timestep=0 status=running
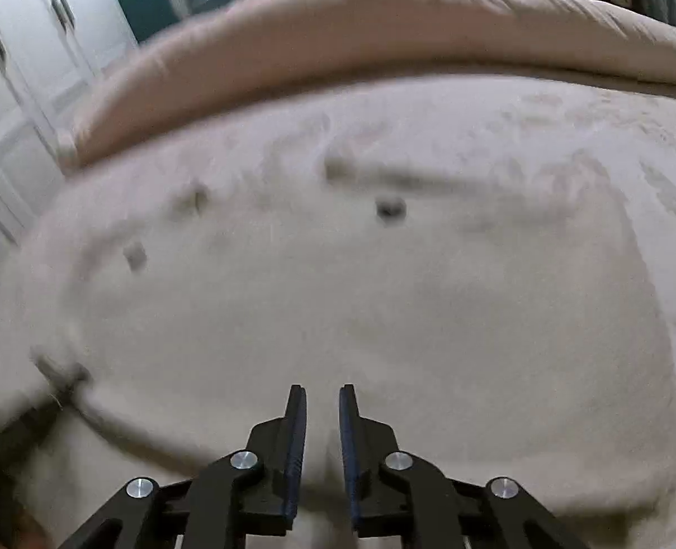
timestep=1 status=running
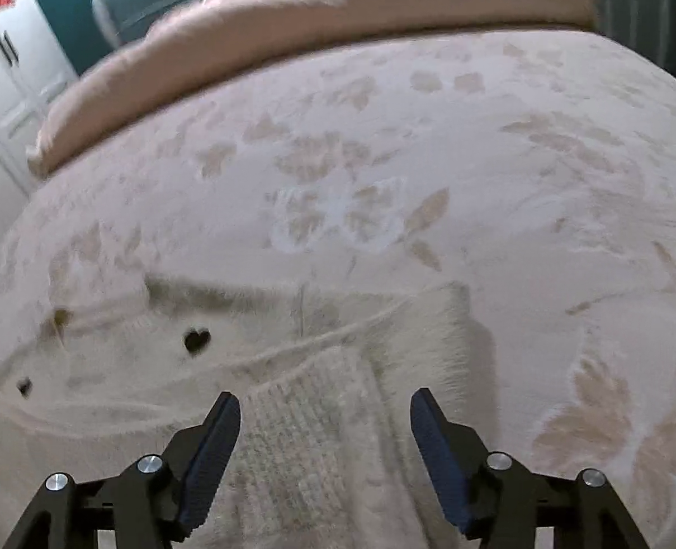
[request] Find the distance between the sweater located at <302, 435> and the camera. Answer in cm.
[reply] 14.2 cm
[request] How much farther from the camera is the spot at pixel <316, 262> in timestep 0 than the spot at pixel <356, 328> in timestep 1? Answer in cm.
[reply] 4.4 cm
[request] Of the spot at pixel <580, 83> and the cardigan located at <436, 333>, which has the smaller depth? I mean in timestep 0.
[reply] The cardigan located at <436, 333>
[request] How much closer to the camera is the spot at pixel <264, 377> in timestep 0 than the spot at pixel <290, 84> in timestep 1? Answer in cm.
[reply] 34.2 cm
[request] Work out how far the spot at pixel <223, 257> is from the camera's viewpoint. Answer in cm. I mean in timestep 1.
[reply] 26.1 cm
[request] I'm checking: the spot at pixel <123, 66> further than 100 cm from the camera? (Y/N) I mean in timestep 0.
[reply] N
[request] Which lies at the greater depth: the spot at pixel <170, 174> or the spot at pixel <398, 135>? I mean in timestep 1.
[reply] The spot at pixel <170, 174>
